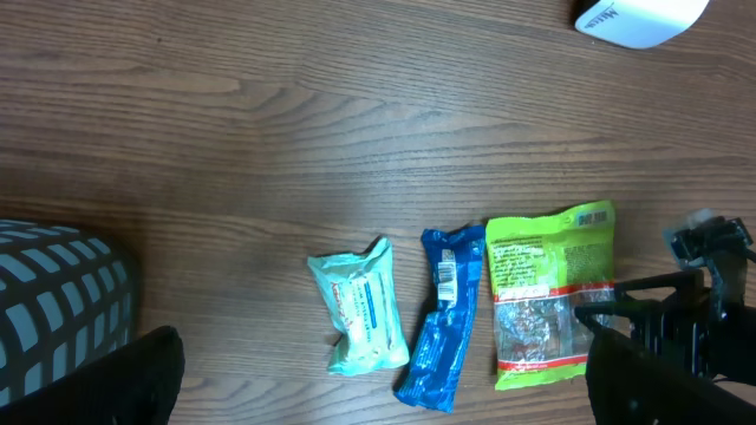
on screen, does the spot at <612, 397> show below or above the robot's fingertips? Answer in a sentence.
In the photo, the spot at <612, 397> is below the robot's fingertips.
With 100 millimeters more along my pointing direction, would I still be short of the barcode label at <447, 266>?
yes
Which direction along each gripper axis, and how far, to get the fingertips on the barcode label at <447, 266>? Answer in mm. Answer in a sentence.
It's 63 millimeters right, 128 millimeters down and 227 millimeters forward in the gripper's frame.
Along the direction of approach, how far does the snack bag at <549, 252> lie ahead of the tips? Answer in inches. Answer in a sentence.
Projected onto the approach axis, the distance from the fingertips to the snack bag at <549, 252> comes to 10.5 inches.
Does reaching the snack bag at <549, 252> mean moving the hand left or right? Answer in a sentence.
To bring the tool in line with the snack bag at <549, 252>, nudge it right.
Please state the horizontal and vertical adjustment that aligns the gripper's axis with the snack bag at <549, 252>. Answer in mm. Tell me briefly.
Shift 176 millimeters right and 138 millimeters down.
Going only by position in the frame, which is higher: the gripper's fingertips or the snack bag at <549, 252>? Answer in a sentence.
The snack bag at <549, 252> is higher in the frame.
